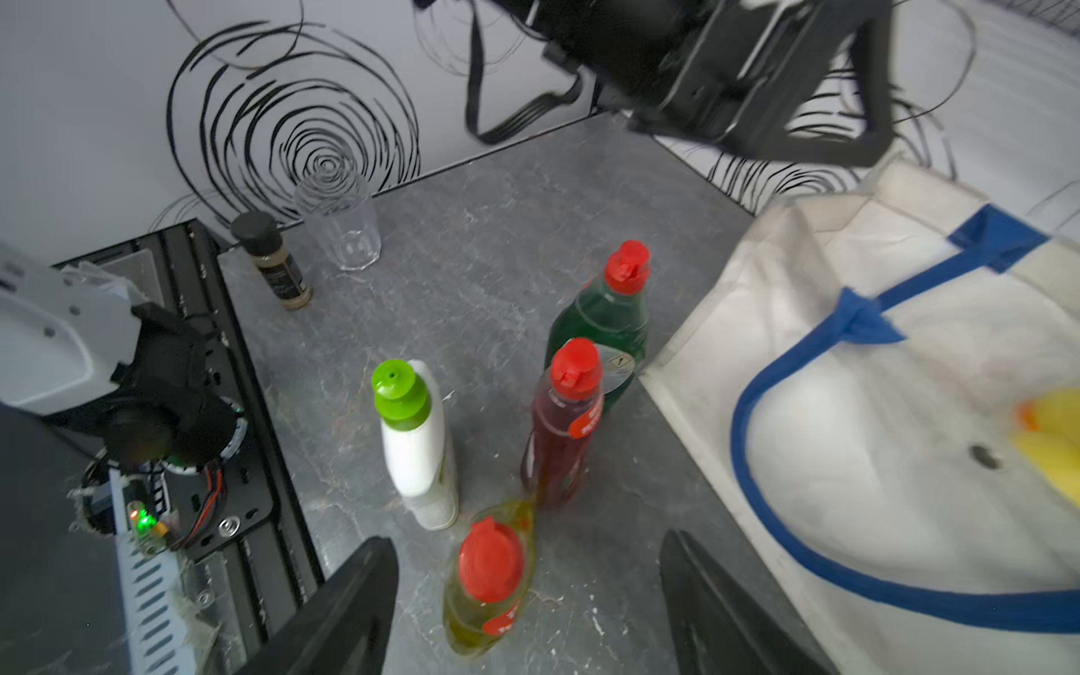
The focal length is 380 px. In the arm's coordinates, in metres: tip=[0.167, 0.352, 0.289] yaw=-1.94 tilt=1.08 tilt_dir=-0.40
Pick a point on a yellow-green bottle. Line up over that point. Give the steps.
Yellow-green bottle: at (488, 589)
Going straight down, the gripper lands at: (521, 579)
Error right in the image ≈ -0.014 m
Error up in the image ≈ -0.003 m
Image right, in the arm's axes = (cos(yaw), sin(yaw)) = (cos(-1.94), sin(-1.94)) = (-0.361, -0.933)
Image up, in the arm's axes = (-sin(yaw), cos(yaw)) = (0.933, -0.361)
Move = error right × image right + error up × image up = -0.014 × (-0.361, -0.933) + (-0.003) × (0.933, -0.361) = (0.002, 0.014) m
Target = tip + move = (0.167, 0.352) + (0.002, 0.014) = (0.169, 0.366) m
Length of the move = √(0.002² + 0.014²) = 0.014 m
Already lined up (within 0.02 m)? 0.014 < 0.02, so yes
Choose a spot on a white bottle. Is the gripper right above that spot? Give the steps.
White bottle: at (418, 445)
Going straight down, the gripper lands at: (521, 579)
Error right in the image ≈ -0.062 m
Error up in the image ≈ 0.067 m
Image right, in the arm's axes = (cos(yaw), sin(yaw)) = (cos(-1.94), sin(-1.94)) = (-0.361, -0.933)
Image up, in the arm's axes = (-sin(yaw), cos(yaw)) = (0.933, -0.361)
Move = error right × image right + error up × image up = -0.062 × (-0.361, -0.933) + 0.067 × (0.933, -0.361) = (0.085, 0.034) m
Target = tip + move = (0.167, 0.352) + (0.085, 0.034) = (0.252, 0.386) m
Length of the move = √(0.085² + 0.034²) = 0.092 m
Lined up (within 0.02 m)? 0.092 ≥ 0.02, so no
